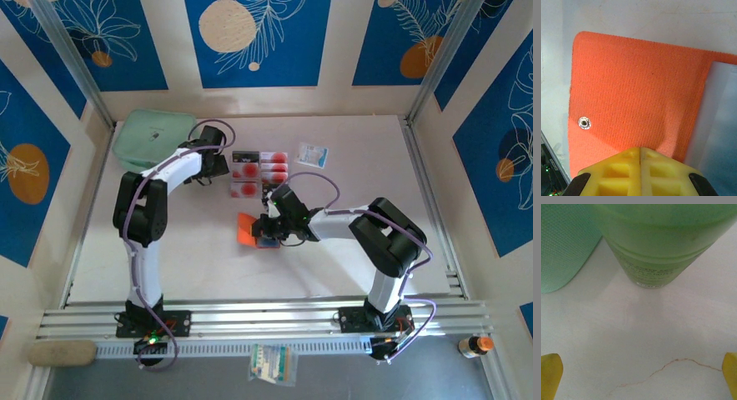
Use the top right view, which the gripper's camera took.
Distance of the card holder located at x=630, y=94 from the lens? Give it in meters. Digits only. 0.084
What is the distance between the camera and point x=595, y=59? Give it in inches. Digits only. 3.2
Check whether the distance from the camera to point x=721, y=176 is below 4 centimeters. No
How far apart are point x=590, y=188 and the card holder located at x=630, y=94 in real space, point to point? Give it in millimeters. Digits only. 46
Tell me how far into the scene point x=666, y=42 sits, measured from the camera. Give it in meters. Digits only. 0.103
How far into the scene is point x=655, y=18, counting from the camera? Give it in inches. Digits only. 4.2
